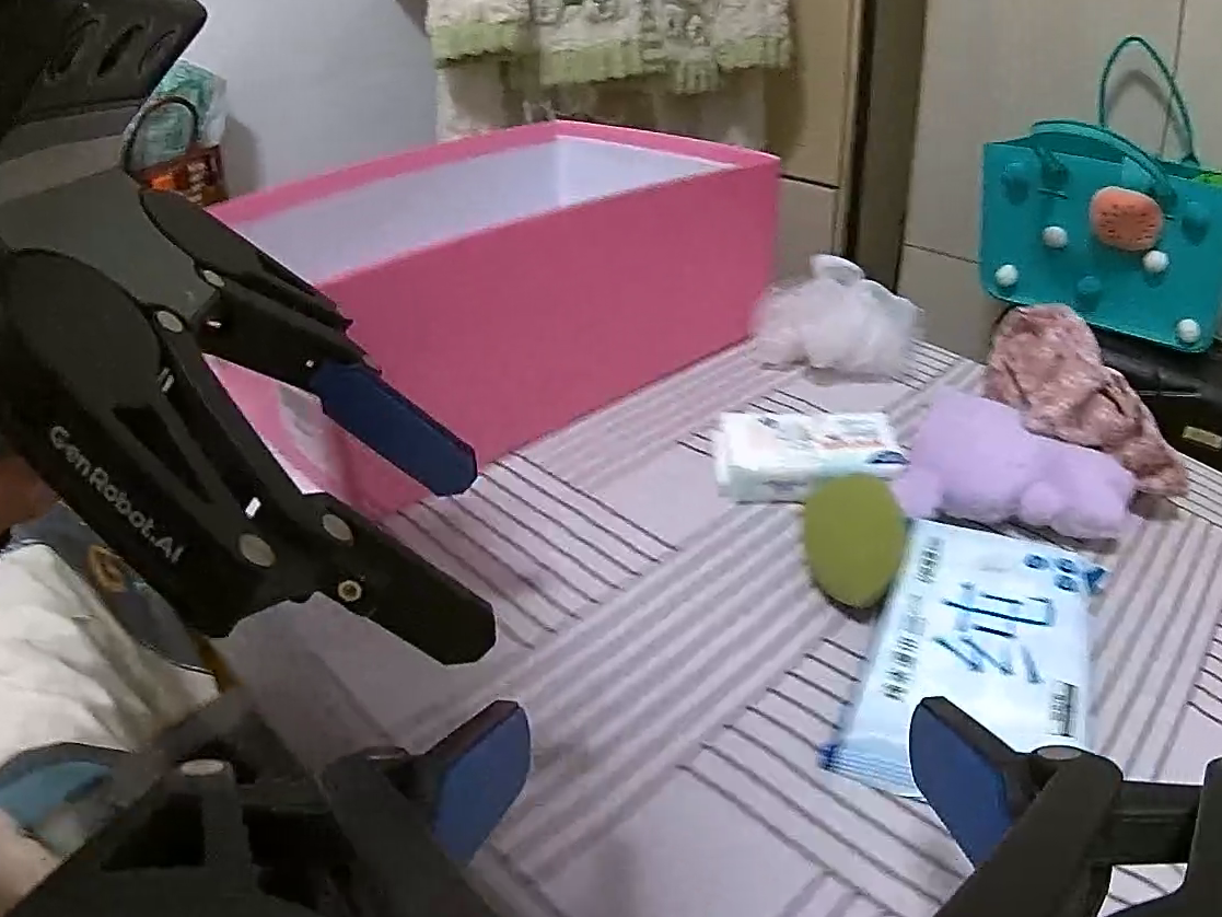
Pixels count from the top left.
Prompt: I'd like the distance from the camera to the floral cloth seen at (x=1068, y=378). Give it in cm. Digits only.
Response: 31.9

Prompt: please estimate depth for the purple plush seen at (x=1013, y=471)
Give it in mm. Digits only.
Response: 316

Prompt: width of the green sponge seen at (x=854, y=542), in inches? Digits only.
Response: 1.5

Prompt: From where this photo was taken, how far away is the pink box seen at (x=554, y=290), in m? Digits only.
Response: 0.341

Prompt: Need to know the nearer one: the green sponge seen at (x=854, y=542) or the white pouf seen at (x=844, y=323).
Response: green sponge

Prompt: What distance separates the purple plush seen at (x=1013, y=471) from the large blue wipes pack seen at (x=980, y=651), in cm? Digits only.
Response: 9.7

